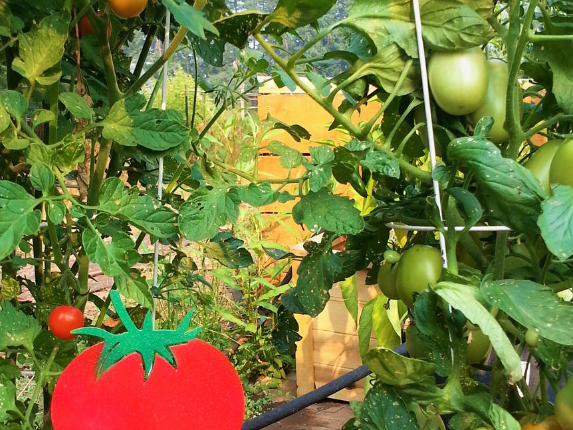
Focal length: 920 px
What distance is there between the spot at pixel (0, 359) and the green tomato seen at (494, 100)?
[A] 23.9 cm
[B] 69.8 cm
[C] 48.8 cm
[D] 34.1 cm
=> [C] 48.8 cm
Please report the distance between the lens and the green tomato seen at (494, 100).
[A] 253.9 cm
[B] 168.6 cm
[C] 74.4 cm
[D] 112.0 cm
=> [C] 74.4 cm
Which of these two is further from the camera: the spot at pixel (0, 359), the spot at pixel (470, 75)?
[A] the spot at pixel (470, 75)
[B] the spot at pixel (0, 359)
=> [B] the spot at pixel (0, 359)
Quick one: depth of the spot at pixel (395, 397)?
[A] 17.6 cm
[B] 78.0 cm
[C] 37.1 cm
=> [B] 78.0 cm
